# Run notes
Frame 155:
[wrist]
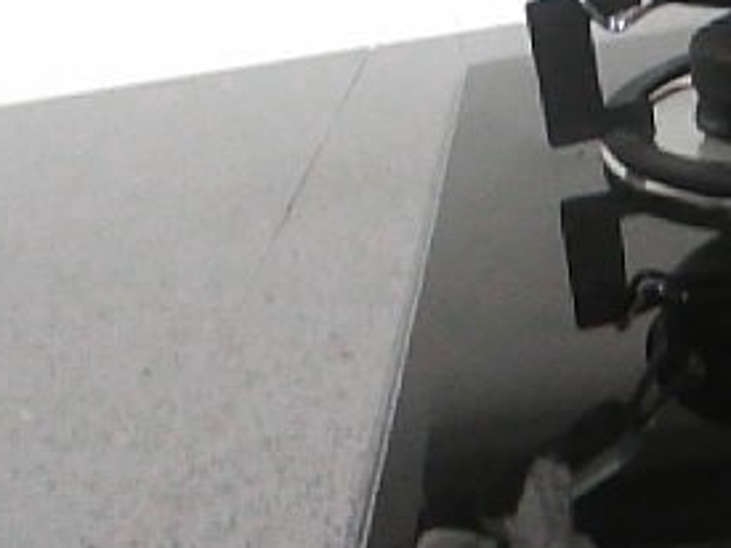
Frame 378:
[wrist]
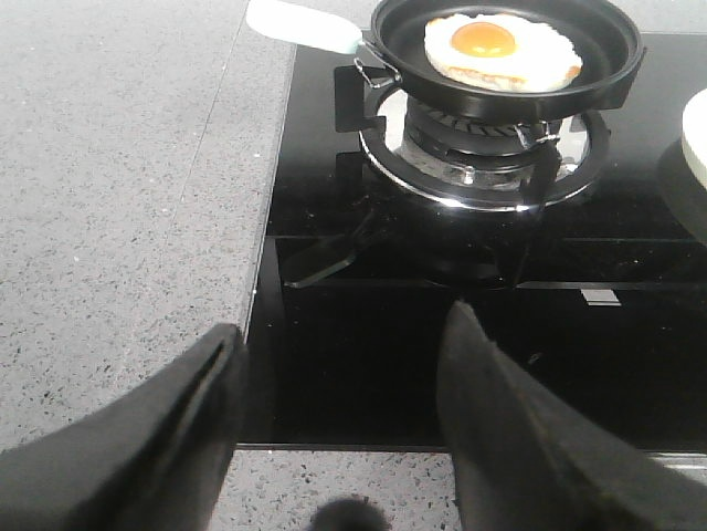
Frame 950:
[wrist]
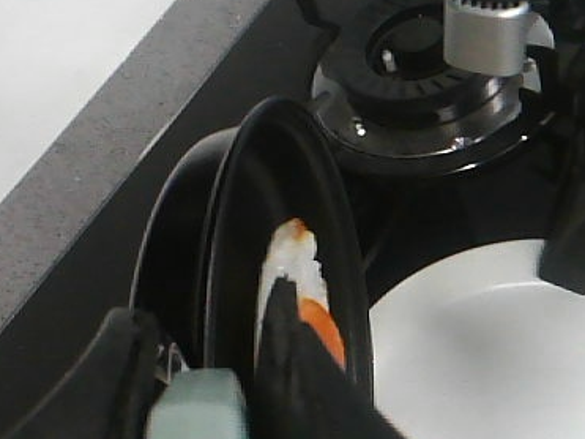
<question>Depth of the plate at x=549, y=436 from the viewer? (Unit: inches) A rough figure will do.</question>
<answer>13</answer>
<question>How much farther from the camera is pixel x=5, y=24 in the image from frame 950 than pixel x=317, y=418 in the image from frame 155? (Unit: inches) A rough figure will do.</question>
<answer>8</answer>
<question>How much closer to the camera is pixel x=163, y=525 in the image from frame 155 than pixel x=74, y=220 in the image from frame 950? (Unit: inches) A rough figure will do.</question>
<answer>10</answer>
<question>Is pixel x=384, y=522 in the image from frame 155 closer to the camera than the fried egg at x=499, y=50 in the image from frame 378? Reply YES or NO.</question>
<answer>YES</answer>
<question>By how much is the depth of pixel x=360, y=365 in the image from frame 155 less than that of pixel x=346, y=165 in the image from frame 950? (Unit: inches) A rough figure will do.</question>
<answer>5</answer>
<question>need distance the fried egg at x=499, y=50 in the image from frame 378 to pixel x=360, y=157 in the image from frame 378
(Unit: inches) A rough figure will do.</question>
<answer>5</answer>
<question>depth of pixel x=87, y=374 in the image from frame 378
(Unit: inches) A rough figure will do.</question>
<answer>11</answer>
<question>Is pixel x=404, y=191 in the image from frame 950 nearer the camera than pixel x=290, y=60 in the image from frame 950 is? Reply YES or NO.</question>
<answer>YES</answer>
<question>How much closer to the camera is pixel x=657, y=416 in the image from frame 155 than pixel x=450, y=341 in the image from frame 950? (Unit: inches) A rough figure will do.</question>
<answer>2</answer>
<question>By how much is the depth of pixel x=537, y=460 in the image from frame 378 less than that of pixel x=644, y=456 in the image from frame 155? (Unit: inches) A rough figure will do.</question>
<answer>8</answer>
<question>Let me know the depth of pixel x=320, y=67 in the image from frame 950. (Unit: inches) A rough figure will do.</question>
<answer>21</answer>
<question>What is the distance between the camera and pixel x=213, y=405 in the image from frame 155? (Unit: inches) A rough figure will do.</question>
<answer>14</answer>
